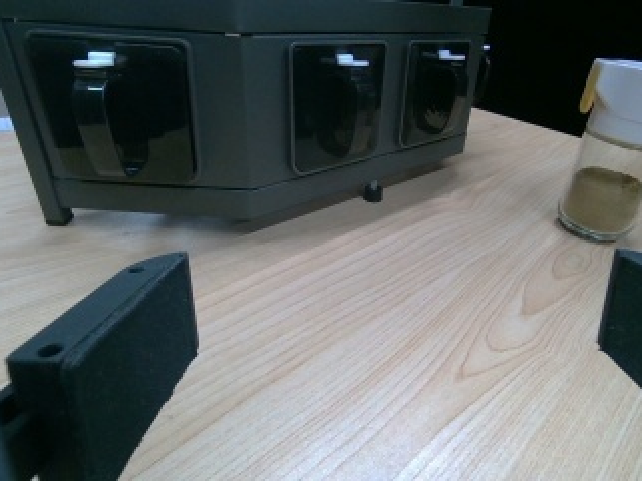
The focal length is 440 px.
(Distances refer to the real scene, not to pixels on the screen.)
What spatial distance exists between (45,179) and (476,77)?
36.4cm

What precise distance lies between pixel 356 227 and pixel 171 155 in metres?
0.145

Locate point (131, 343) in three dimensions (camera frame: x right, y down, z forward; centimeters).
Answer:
(-3.1, 1.7, 7.3)

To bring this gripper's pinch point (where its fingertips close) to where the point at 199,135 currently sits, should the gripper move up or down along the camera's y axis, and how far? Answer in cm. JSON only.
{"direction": "up", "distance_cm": 7.4}

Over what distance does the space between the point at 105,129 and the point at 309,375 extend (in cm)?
17.3

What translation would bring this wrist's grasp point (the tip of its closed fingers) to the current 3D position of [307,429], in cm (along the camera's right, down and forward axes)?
(-2.3, 7.1, 6.9)

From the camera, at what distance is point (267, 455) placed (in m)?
0.170

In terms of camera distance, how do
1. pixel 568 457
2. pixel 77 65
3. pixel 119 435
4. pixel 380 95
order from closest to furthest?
pixel 119 435, pixel 568 457, pixel 77 65, pixel 380 95

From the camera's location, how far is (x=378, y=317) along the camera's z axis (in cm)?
24.9

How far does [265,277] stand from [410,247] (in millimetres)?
113

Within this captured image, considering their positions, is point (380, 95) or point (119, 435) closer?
point (119, 435)

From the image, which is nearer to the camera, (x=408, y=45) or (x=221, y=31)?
(x=221, y=31)

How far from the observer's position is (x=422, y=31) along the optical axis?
336 mm

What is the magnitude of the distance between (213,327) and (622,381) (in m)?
0.215

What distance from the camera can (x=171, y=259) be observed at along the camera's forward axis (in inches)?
3.54

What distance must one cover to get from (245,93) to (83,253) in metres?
0.146

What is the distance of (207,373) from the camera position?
20.6cm

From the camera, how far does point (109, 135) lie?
0.819ft

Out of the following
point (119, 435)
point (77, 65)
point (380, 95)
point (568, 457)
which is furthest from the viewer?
point (380, 95)

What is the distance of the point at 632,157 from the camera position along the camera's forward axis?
0.307m

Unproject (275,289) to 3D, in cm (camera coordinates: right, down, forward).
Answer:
(-2.7, 3.0, 26.7)

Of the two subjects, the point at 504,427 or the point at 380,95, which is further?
the point at 380,95

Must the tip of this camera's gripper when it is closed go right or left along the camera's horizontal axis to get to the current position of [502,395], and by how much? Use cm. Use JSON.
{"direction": "right", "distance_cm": 7.0}

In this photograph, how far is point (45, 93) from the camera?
0.865 feet

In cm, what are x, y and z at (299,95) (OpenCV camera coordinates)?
(-1.3, -9.6, 28.9)

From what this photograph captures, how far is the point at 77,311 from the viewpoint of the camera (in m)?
0.071

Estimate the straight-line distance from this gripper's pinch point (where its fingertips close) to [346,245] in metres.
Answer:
0.207
